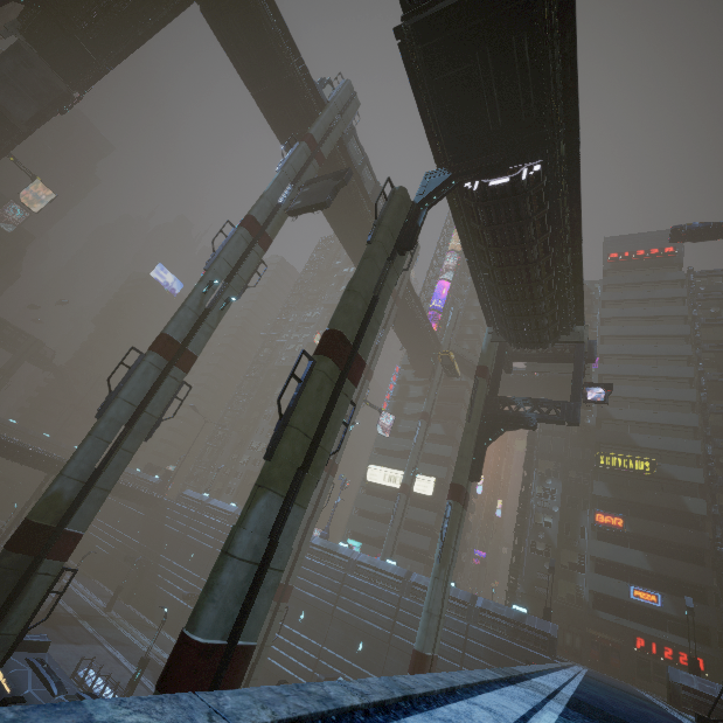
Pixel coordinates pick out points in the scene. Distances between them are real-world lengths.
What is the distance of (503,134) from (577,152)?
324cm

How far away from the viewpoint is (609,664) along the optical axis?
33735 millimetres

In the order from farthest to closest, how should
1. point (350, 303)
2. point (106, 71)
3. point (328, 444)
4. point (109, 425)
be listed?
point (106, 71) > point (109, 425) > point (350, 303) > point (328, 444)

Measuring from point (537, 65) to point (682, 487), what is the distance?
4123 centimetres

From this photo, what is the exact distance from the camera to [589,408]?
44.8 metres

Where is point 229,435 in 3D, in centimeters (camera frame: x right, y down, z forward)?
(-2595, 1451, 7375)

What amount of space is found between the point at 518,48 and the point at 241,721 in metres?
17.5

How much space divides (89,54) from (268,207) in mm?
25043

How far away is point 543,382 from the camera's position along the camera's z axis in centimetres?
4435

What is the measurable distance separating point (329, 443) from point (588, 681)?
12.6 metres

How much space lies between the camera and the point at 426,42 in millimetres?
13433

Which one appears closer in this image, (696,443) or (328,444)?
(328,444)

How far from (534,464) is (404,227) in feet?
135

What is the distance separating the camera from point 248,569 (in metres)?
9.63

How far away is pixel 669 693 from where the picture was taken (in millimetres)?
23862

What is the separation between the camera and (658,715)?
34.2 ft

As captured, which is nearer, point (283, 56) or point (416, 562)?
point (283, 56)

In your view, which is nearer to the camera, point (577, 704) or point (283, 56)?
point (577, 704)

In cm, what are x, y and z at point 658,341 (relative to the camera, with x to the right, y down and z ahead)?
(3615, -240, 4524)

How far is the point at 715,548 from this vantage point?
33.4 metres

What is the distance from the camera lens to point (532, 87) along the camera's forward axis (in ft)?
44.2

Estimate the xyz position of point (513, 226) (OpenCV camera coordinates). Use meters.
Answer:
(6.87, -6.12, 16.86)

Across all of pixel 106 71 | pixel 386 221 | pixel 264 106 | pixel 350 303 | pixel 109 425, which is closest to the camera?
pixel 350 303
